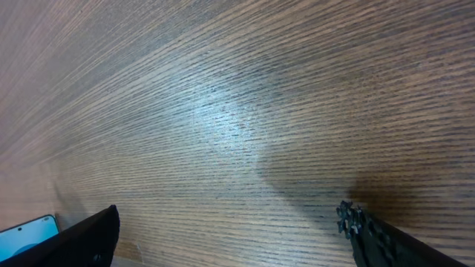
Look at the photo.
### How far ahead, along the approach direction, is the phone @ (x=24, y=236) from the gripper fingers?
Looks like 4.7 inches.

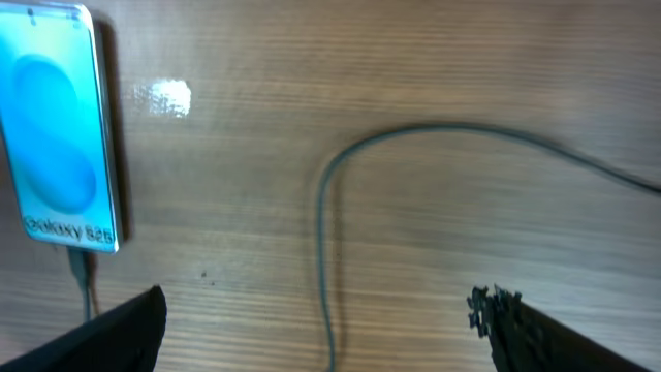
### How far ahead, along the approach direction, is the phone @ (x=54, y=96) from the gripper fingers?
Looks like 4.9 inches.

